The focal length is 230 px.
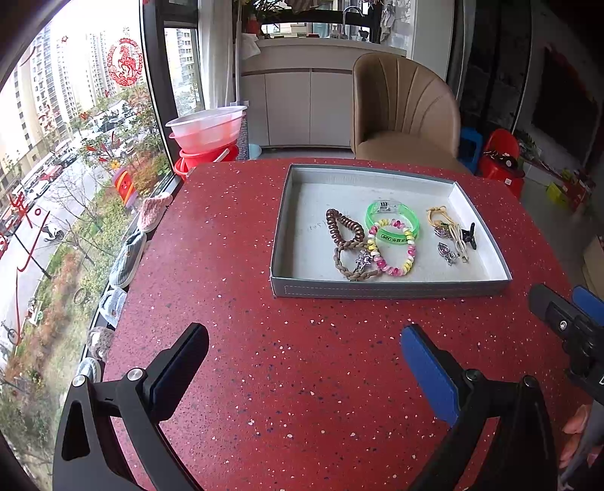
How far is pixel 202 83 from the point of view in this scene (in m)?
1.058

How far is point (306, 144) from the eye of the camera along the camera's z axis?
152.8cm

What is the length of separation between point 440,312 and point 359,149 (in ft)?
2.290

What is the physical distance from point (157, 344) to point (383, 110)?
1118mm

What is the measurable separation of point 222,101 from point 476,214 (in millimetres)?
1510

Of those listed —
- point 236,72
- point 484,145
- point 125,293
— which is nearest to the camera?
point 125,293

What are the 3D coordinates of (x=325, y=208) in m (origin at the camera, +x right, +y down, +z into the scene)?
(0.029, -0.069, 0.317)

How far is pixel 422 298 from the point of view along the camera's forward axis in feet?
0.747

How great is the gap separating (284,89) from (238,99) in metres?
0.302

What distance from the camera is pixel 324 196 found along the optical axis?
338 mm

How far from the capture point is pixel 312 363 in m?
0.192

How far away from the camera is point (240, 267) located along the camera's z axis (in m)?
0.258

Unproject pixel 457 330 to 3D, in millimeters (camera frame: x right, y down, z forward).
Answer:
(166, 79, 204)

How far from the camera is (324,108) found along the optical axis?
1311mm

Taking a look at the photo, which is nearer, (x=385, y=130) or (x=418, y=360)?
(x=418, y=360)

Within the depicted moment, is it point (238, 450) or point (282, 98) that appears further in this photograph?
point (282, 98)

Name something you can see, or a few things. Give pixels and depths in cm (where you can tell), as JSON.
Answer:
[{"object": "tan chair", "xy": [404, 109], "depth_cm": 84.2}, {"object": "yellow cord tie", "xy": [434, 215]}, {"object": "pink-and-yellow coil bracelet", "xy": [406, 264]}, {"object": "green bangle", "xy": [392, 215]}, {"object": "braided brown bracelet", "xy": [349, 262]}, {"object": "shallow grey tray", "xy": [388, 290], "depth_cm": 21.4}]

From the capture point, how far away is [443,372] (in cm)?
6.4
